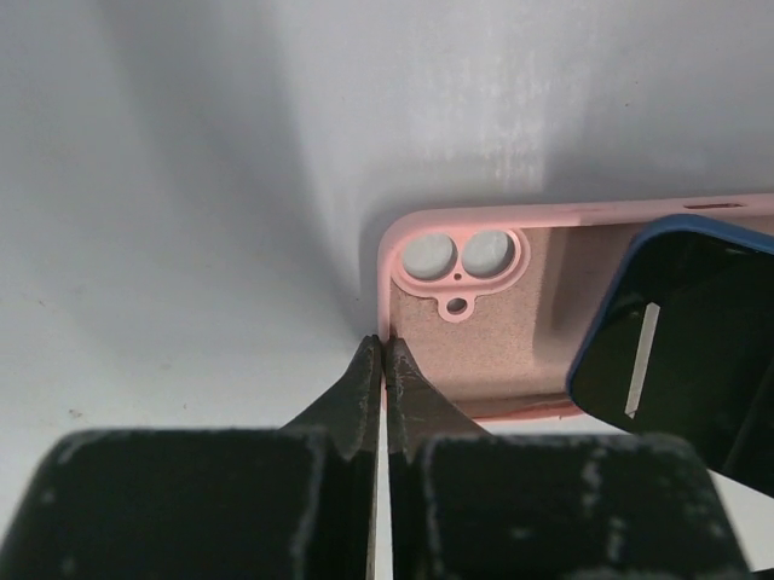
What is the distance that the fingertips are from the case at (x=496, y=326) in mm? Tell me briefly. Measured at the fingertips, my distance to the case at (x=496, y=326) is 37 millimeters.
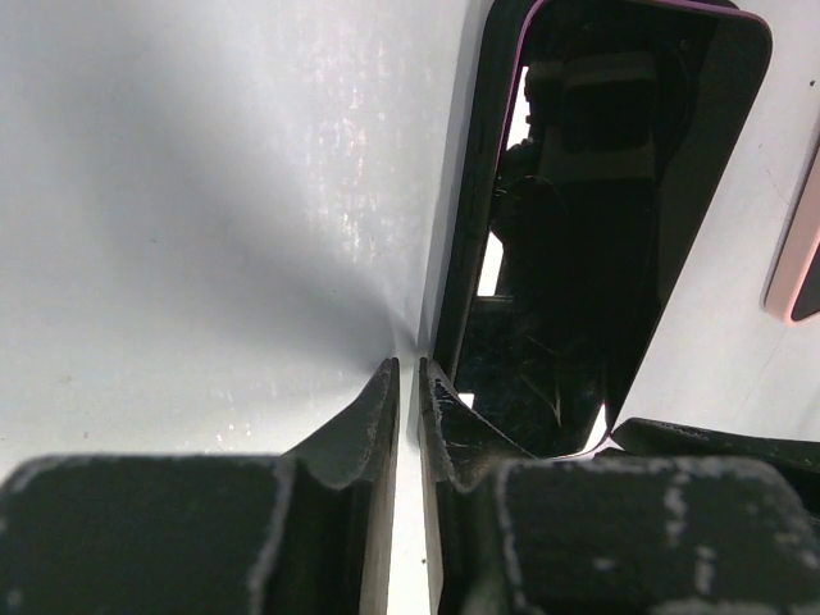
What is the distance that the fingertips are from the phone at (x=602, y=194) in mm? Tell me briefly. Measured at the fingertips, my distance to the phone at (x=602, y=194) is 73 millimeters.
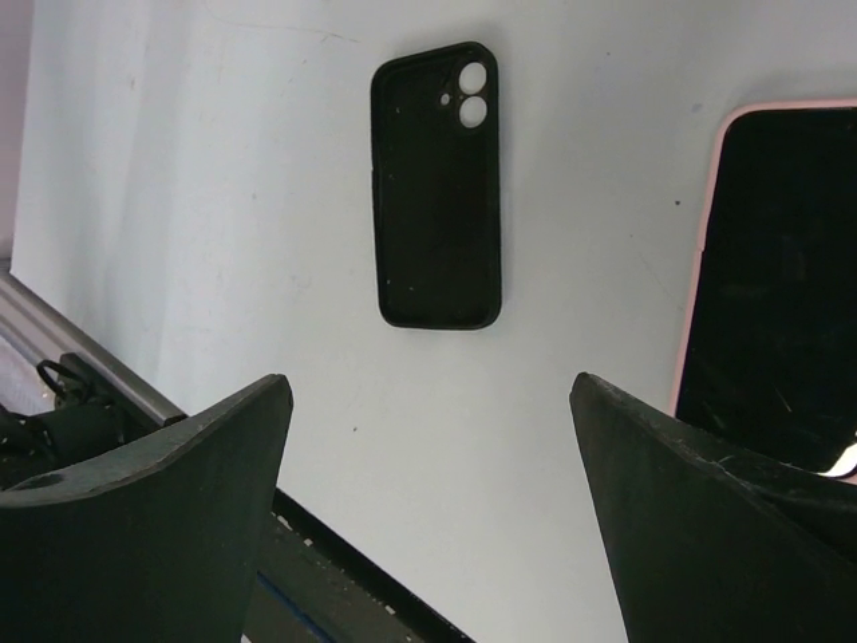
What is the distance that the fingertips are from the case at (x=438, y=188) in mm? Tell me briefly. Measured at the fingertips, my distance to the case at (x=438, y=188) is 174 millimeters.
